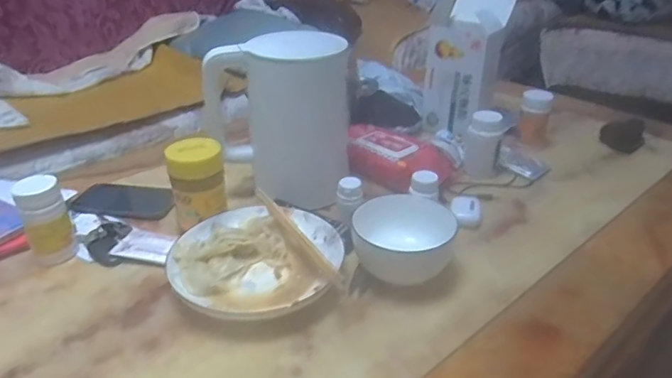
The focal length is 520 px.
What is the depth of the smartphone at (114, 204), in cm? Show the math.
Edge pixels: (73, 198), (173, 206)
Real span across the line of sight: about 15.1 cm
Span in the image = sqrt((173 - 73)^2 + (206 - 198)^2) = 100 px
Distance from the camera = focal length * real span / span in the image = 520 * 15.1 / 100 = 78.5 cm
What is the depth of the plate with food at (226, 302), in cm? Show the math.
Edge pixels: (166, 260), (343, 260)
Real span across the line of sight: about 21.6 cm
Span in the image = 343 - 166 = 177 px
Distance from the camera = focal length * real span / span in the image = 520 * 21.6 / 177 = 63.5 cm
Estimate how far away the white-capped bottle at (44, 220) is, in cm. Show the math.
Edge pixels: (30, 176), (60, 263)
Real span across the line of sight: about 11.5 cm
Span in the image = sqrt((60 - 30)^2 + (263 - 176)^2) = 92 px
Distance from the camera = focal length * real span / span in the image = 520 * 11.5 / 92 = 65.0 cm
